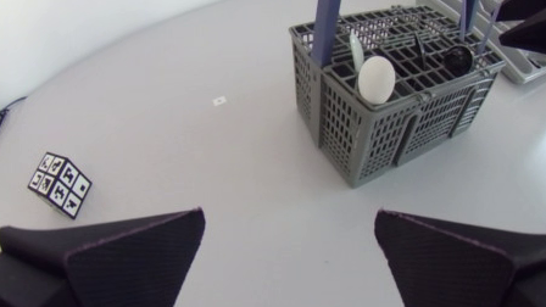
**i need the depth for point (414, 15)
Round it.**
~28 centimeters

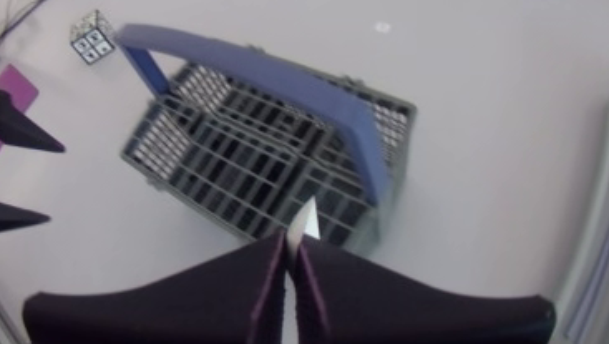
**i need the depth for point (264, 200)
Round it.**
~27 centimeters

